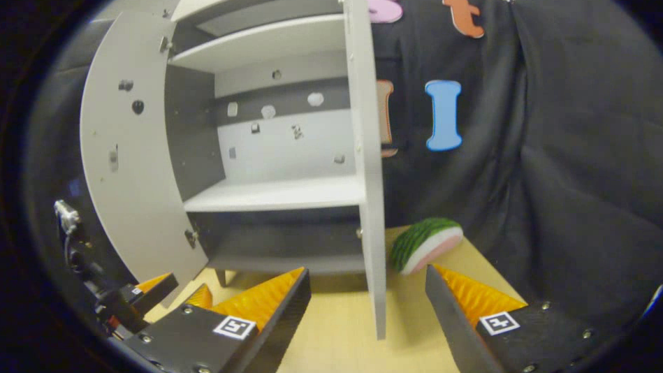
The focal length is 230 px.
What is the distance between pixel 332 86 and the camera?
0.64 m

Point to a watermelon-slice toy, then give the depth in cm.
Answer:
[425,244], 53.4 cm

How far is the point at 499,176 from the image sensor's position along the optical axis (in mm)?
710

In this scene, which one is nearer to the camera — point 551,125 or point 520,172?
point 551,125

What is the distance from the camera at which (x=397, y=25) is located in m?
0.58

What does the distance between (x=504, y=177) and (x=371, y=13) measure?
90.3 cm

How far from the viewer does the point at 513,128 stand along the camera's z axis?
0.61 meters

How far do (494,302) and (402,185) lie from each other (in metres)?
0.74

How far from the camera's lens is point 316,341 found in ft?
1.33

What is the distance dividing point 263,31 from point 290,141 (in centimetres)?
40.6

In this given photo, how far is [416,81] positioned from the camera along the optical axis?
0.65m

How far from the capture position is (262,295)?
4.48 inches

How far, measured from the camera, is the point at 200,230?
575 mm

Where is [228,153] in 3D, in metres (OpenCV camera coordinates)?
(-0.374, -0.130, 0.739)

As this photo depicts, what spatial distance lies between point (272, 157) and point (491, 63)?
0.91 metres

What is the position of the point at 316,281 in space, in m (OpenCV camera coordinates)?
(-0.055, 0.325, 0.624)

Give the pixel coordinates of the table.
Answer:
[335,348]

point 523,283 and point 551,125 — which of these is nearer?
point 551,125
